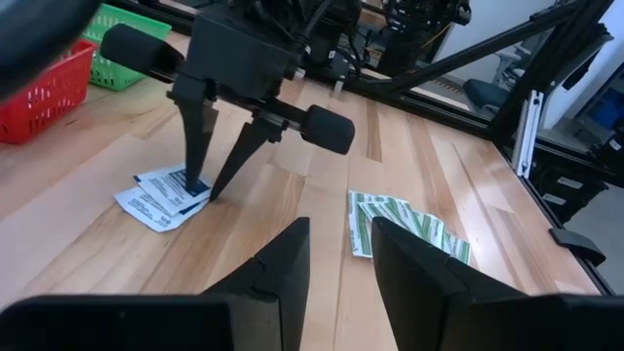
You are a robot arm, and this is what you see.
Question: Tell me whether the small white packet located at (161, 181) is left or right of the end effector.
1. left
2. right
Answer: 1. left

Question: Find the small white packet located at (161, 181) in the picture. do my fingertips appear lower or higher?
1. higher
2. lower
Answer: 2. lower

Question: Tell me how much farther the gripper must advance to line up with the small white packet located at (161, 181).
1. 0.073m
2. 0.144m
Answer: 2. 0.144m

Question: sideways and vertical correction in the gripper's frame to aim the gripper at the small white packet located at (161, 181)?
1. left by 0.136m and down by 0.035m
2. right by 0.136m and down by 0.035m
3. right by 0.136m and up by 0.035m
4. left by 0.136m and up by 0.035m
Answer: 1. left by 0.136m and down by 0.035m

